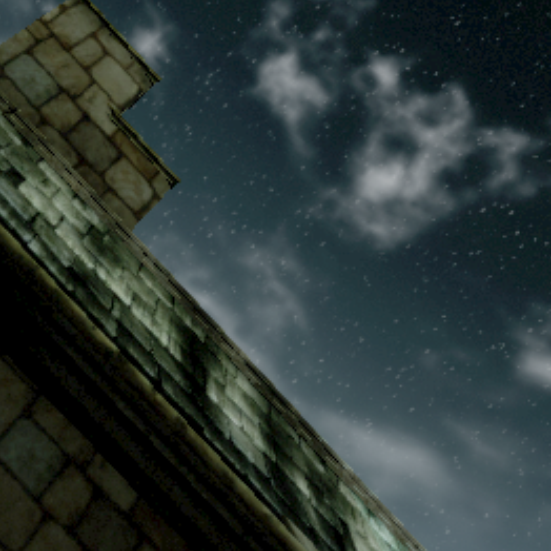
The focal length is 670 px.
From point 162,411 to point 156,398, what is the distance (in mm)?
82

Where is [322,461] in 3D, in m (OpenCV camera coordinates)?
(0.34, 1.67, 6.78)

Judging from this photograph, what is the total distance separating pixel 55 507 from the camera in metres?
3.83

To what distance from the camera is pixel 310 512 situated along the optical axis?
5.70 m

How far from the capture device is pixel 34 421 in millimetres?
3856

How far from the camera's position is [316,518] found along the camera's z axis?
18.8ft

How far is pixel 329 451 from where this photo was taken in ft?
23.6

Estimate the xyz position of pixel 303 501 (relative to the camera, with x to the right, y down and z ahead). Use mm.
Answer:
(138, 1723, 5754)

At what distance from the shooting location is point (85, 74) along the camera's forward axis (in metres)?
6.58

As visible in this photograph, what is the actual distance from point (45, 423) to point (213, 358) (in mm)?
2338

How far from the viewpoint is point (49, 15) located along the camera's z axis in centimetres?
647

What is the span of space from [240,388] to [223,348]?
16.0 inches

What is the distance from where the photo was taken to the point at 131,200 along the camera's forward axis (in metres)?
6.57

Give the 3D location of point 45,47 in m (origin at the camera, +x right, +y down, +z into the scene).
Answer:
(-2.35, -2.33, 6.33)

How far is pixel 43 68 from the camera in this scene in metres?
6.26

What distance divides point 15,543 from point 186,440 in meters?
1.12
